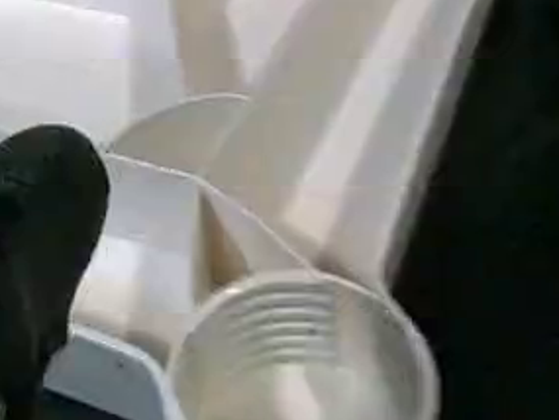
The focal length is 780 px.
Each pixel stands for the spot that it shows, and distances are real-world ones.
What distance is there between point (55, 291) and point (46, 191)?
12 mm

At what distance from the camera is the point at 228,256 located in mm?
218

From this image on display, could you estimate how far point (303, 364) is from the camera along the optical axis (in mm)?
204

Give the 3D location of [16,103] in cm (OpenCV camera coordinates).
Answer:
(-10.2, -4.2, 30.2)

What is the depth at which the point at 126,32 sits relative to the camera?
34.1 cm

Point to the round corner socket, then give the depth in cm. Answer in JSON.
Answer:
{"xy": [299, 385], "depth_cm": 20.4}

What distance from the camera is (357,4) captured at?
314mm

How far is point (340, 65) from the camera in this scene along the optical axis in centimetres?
28.9

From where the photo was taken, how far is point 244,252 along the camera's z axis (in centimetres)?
21.3

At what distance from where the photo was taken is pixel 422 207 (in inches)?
10.90

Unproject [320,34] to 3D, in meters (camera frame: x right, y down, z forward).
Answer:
(0.016, -0.067, 0.292)

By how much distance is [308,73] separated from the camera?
10.90 inches
